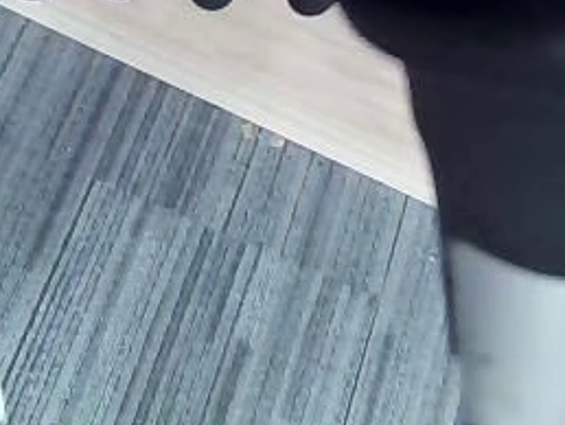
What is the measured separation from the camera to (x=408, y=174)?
0.702 meters

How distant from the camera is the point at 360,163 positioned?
697 mm

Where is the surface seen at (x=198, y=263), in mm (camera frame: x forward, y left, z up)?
(640, 82, -47)

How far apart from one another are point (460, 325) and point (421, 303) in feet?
2.261

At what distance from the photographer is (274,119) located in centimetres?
65.6

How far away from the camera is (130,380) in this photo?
0.609 m

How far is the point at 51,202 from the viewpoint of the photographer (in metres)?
0.589

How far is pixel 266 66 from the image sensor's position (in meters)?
0.612

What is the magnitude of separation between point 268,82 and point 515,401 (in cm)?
58.0

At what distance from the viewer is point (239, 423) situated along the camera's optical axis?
2.116 feet

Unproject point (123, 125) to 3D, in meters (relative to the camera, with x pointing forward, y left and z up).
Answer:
(0.619, 0.153, 0.084)

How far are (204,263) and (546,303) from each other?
1.973ft

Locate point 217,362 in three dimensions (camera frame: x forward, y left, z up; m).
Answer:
(0.641, 0.063, -0.138)

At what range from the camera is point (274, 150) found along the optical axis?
0.679 m

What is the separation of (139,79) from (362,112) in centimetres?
22.2

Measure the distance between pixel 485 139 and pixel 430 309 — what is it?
70.3 centimetres

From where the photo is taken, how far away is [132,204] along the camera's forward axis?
0.619 m

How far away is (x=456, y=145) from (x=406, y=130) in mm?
628
